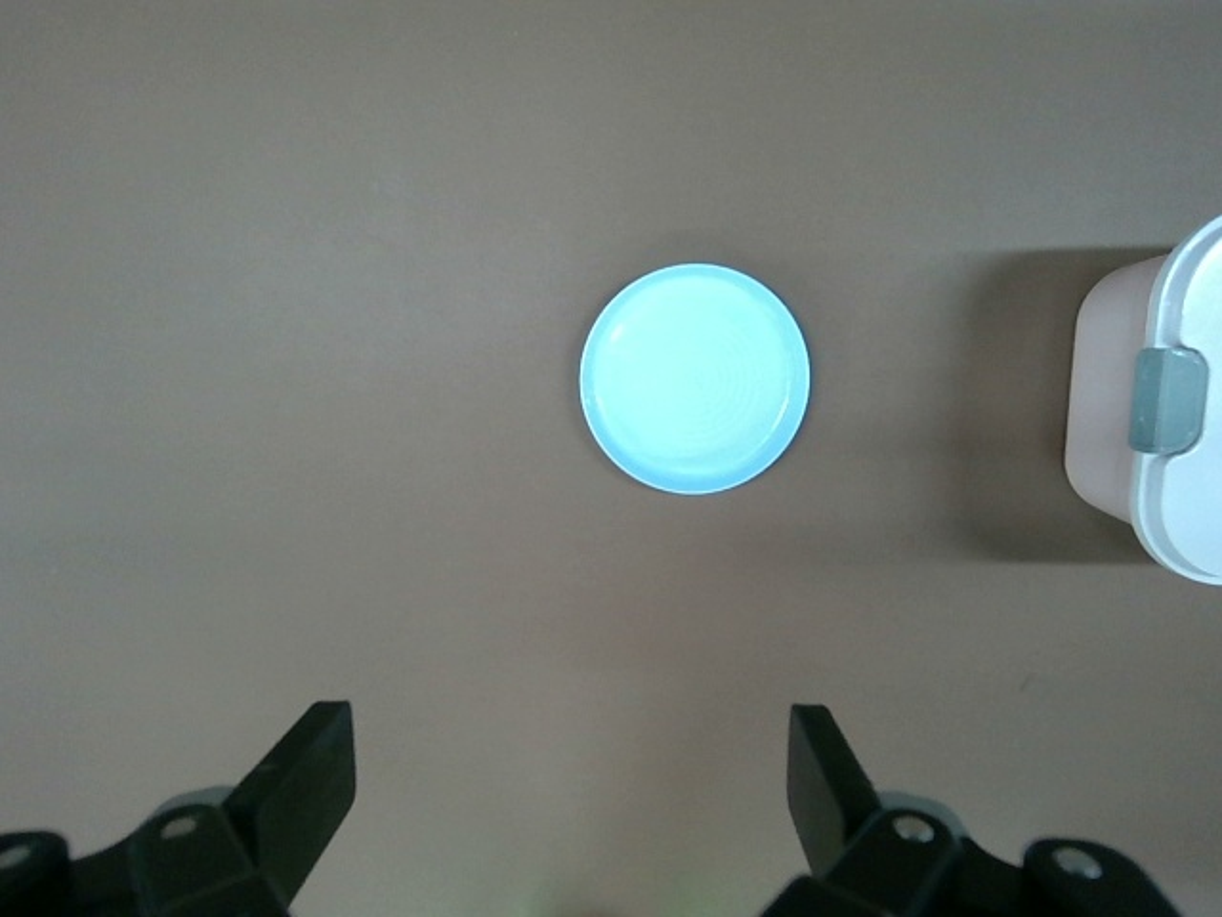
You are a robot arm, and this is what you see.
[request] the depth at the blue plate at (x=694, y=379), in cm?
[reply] About 61.3 centimeters
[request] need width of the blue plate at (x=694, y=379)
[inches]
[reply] About 7.4 inches
